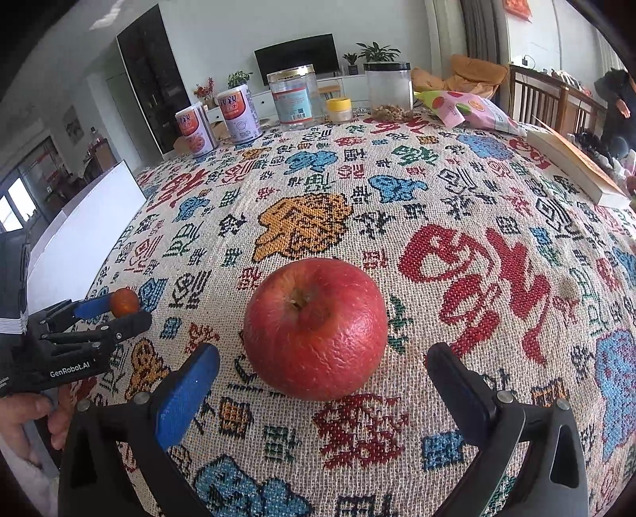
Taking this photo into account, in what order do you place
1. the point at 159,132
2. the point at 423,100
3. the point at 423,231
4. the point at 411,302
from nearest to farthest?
the point at 411,302 < the point at 423,231 < the point at 423,100 < the point at 159,132

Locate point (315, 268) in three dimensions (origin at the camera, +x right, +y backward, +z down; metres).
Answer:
(-0.002, -0.112, -0.002)

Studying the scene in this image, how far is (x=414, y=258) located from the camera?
167 mm

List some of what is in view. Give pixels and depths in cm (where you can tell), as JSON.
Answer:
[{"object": "apple", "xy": [315, 327], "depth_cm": 9.2}, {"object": "book", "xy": [572, 158]}, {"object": "pink snack bag", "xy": [469, 109], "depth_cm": 28.7}]

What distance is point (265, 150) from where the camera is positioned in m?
0.359

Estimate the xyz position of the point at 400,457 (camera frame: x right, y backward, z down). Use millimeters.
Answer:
(39, -90, 89)

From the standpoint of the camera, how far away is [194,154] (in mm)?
444

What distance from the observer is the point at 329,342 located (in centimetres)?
9.0

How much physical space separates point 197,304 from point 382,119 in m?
0.415

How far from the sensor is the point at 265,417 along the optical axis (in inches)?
4.56

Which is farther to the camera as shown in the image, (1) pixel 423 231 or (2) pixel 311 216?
(2) pixel 311 216

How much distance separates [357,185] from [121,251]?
33.9 cm

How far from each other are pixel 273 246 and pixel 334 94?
2.568 metres

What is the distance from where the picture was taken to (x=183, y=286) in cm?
19.4

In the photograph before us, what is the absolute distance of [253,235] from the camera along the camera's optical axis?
217 mm

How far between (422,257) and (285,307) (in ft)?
0.367

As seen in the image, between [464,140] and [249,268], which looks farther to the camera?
[464,140]

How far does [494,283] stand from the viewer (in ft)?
0.454
